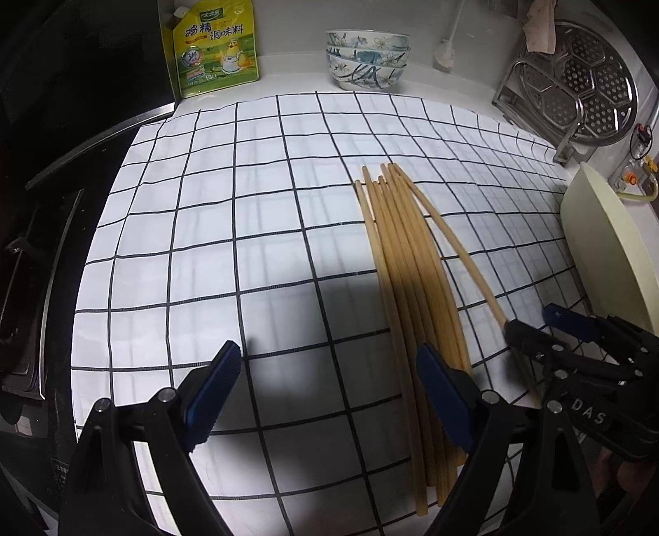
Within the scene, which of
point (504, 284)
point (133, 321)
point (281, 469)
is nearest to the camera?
point (281, 469)

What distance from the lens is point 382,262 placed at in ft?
0.521

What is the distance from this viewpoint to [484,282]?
0.163m

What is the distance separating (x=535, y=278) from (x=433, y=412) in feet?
0.520

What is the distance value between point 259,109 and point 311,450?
30.4 centimetres

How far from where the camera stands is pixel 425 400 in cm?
12.2

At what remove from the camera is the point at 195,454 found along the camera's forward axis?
9.5 centimetres

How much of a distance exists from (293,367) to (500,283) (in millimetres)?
163

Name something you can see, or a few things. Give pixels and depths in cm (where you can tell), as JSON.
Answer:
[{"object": "chopsticks", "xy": [412, 289], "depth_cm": 15.2}, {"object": "checked cloth", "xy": [255, 231], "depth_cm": 16.2}, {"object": "cream holder", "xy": [606, 248]}]

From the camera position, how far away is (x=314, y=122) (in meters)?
0.228

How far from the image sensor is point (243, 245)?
157 millimetres

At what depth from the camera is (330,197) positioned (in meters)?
0.183

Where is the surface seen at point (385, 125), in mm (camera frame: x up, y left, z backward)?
(170, -64, -242)

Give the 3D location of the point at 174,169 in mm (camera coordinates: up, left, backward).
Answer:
(97, 139, -183)

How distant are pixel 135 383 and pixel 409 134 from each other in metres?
0.333

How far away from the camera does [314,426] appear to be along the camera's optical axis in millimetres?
113

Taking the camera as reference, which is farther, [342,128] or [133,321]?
[342,128]

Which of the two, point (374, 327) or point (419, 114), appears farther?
point (419, 114)
